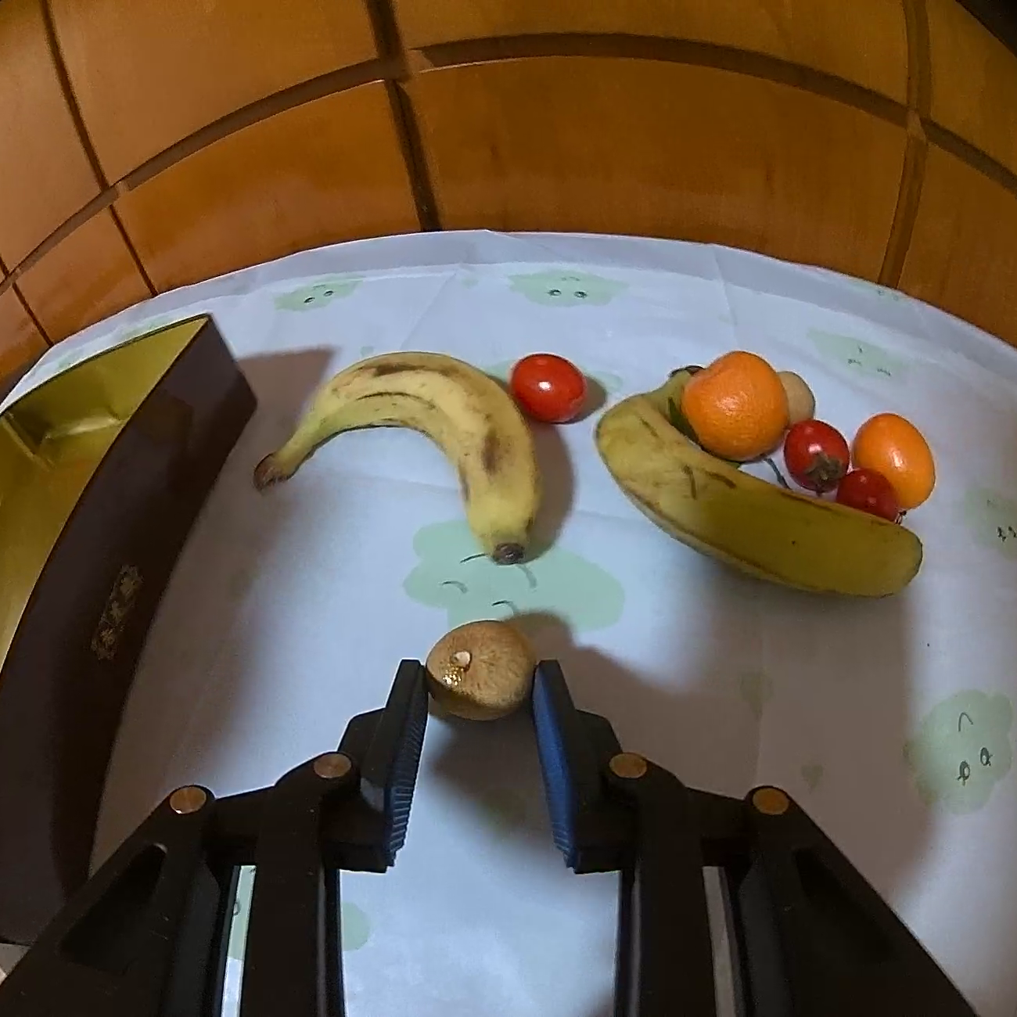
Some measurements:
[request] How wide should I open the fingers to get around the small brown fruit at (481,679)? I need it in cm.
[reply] 2.7 centimeters
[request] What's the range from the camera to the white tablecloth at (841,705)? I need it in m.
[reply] Its depth is about 0.110 meters.
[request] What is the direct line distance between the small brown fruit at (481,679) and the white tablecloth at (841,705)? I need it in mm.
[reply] 111 millimeters or so.
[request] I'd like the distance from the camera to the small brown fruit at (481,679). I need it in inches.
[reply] The camera is 4.4 inches from the small brown fruit at (481,679).
